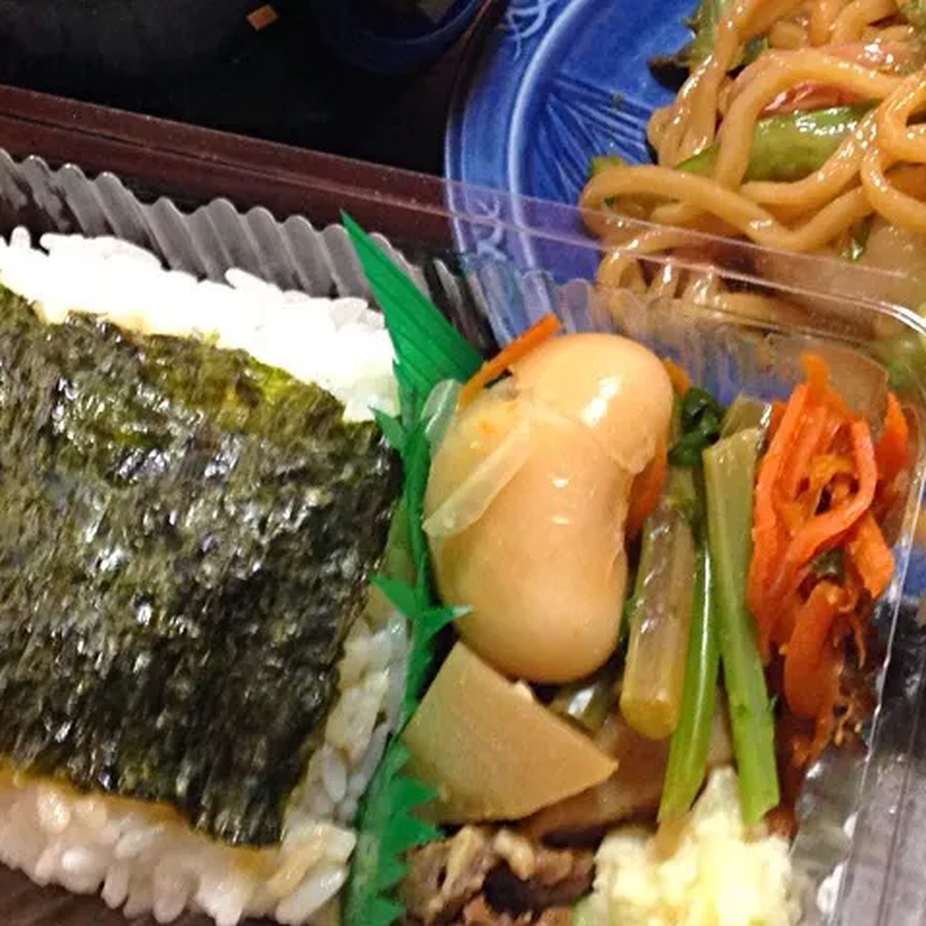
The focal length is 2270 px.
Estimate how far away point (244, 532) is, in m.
0.344
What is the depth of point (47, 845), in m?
0.344
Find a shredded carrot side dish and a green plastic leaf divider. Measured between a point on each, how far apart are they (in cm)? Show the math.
Shredded carrot side dish: pixel (820, 549), depth ≈ 35.1 cm
Green plastic leaf divider: pixel (414, 600), depth ≈ 34.7 cm
Gap across the image ≈ 6.3 cm
Depth gap = 35.1 - 34.7 = 0.4 cm
Straight-line distance = √(gap across the image² + depth gap²) = √(6.3² + 0.4²) = 6.3 cm
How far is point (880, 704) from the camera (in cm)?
34.8
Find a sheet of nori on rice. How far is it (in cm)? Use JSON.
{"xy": [10, 528], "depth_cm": 34.7}
